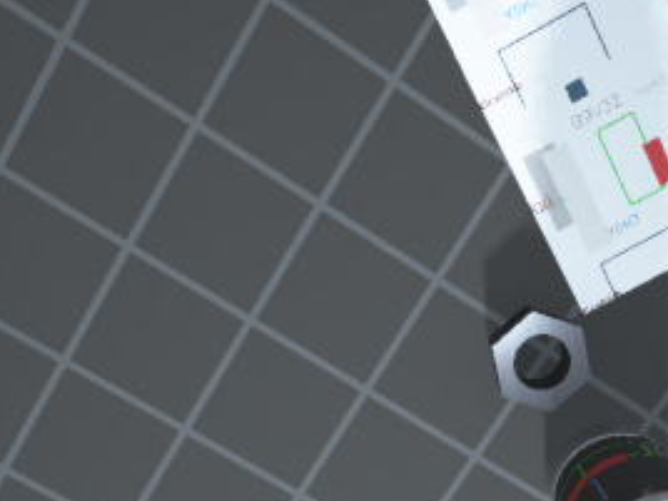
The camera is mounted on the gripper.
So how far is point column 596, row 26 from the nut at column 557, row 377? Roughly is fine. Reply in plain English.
I get 147 mm.
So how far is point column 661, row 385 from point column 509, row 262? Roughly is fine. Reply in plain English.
I get 91 mm.
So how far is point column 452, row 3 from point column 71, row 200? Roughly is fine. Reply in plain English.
I get 178 mm.
